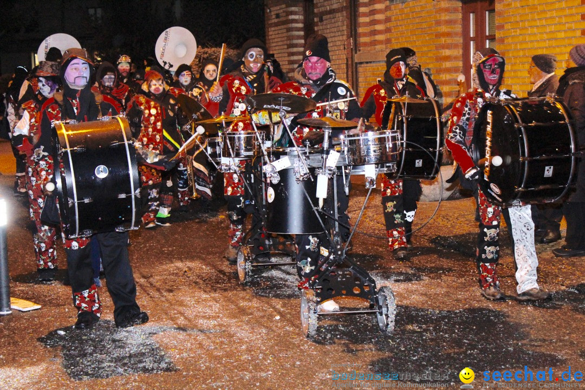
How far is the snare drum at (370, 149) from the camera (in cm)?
508.6
